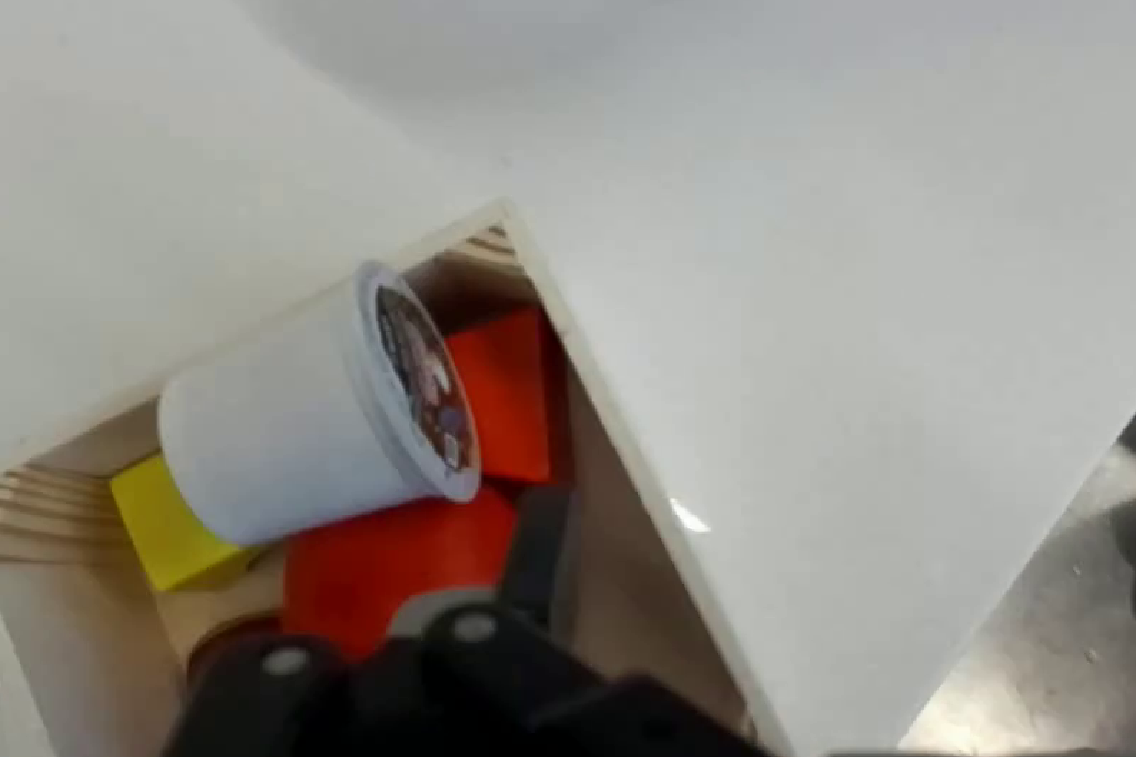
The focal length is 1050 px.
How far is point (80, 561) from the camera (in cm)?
23.8
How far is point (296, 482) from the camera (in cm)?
19.4
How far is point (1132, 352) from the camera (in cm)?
26.9
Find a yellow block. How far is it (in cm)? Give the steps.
Location: (182, 553)
Opposite edges: (115, 478), (213, 578)
Size in the image = √((213 − 115)² + (578 − 478)²) = 140 px
True size ≈ 3.1 cm
Distance = focal length × true size ÷ size in the image = 1050 × 3.1 ÷ 140 = 23.2 cm
